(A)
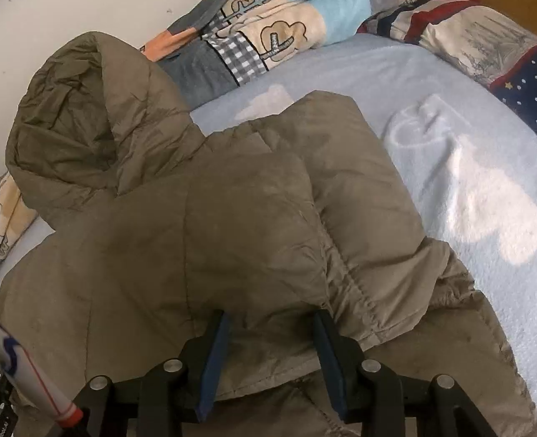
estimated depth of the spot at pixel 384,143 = 0.22 m
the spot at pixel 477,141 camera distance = 0.19 m
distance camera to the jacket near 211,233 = 0.13 m
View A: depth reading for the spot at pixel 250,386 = 0.10 m
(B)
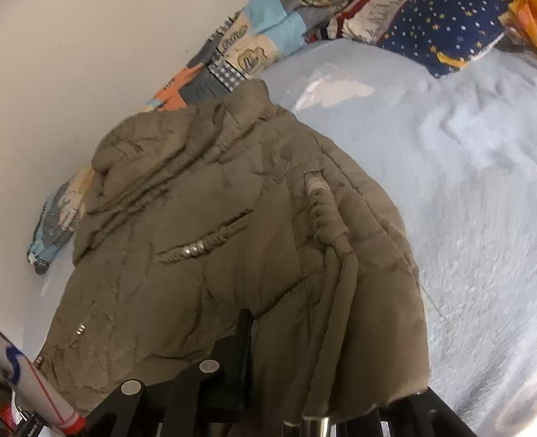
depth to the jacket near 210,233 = 0.21 m
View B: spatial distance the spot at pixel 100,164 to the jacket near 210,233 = 0.32 m
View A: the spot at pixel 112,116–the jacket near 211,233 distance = 0.21 m
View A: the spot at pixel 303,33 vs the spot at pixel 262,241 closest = the spot at pixel 262,241
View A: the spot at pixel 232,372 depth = 0.10 m
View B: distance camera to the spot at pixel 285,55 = 0.66 m
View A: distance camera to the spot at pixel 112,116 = 0.22 m
